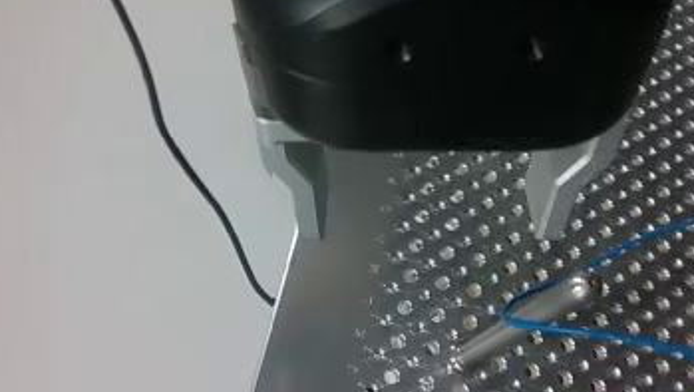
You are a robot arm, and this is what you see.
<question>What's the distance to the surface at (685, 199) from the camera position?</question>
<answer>Approximately 405 millimeters</answer>
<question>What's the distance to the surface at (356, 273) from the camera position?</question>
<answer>Approximately 360 millimeters</answer>
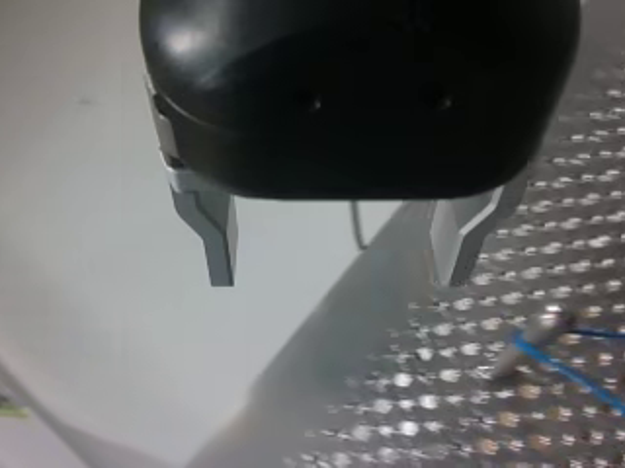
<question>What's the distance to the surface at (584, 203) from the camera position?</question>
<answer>Approximately 380 millimeters</answer>
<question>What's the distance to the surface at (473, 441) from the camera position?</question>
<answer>Approximately 345 millimeters</answer>
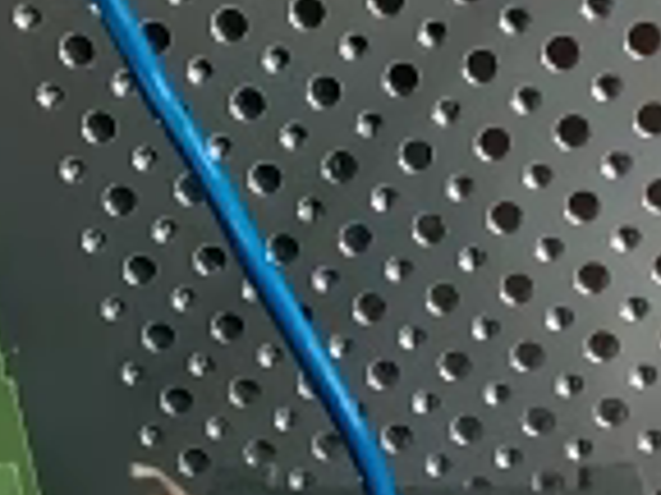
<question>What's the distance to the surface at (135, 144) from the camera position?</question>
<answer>Approximately 364 millimeters</answer>
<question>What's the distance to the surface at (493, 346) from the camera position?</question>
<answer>Approximately 370 millimeters</answer>
